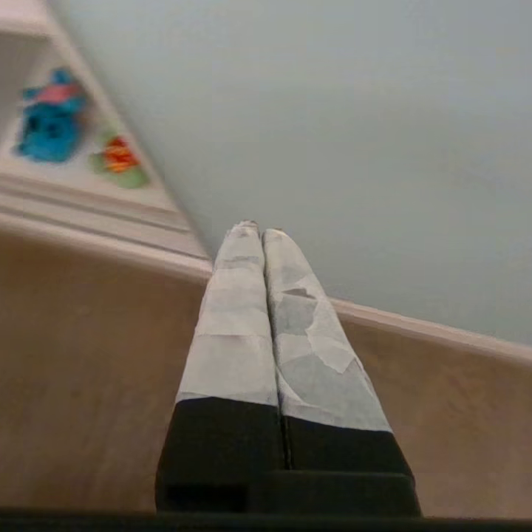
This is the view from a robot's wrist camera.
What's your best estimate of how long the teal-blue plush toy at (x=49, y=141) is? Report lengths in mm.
193

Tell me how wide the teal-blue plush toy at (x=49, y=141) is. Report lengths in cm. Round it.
11

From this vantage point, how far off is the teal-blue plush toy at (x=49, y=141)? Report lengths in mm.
933

